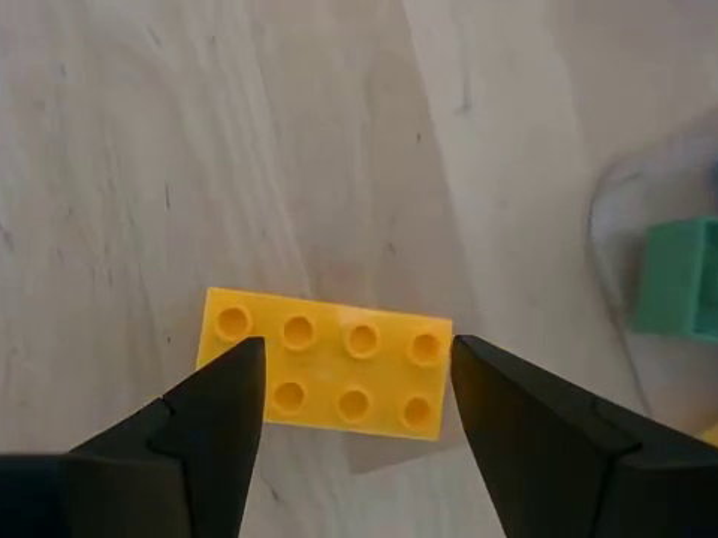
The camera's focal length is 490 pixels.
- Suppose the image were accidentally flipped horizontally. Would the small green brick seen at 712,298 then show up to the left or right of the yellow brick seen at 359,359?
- left
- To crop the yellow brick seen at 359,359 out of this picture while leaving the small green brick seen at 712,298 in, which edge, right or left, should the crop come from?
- left
